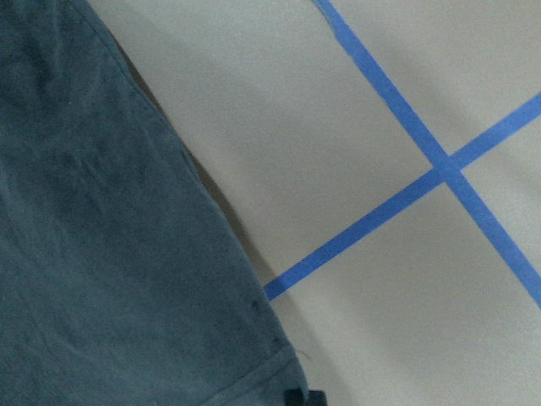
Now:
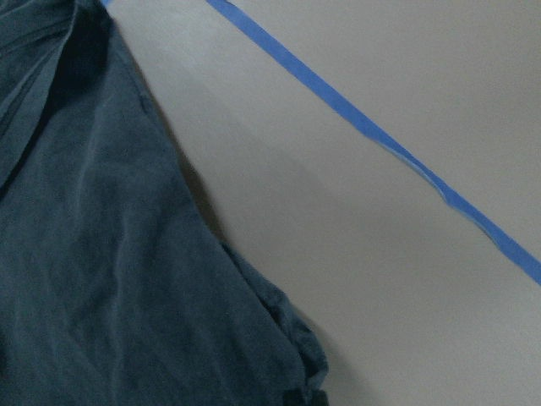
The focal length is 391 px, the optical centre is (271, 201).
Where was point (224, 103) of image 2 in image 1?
out of view
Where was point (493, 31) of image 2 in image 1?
out of view
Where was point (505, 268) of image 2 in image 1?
[339, 58]
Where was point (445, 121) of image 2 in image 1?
out of view
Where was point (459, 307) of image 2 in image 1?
[289, 89]
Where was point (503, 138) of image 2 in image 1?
out of view
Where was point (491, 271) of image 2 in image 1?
[325, 60]
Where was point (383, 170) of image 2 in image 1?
out of view
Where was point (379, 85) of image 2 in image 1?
out of view
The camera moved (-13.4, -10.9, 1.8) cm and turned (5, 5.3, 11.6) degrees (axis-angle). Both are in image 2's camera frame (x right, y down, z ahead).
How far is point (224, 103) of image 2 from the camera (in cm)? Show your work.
In image 1: out of view, so can't triangulate
Estimated depth ~ 24.6 cm
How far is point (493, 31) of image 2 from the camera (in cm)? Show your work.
In image 1: out of view, so can't triangulate
Estimated depth ~ 23.1 cm
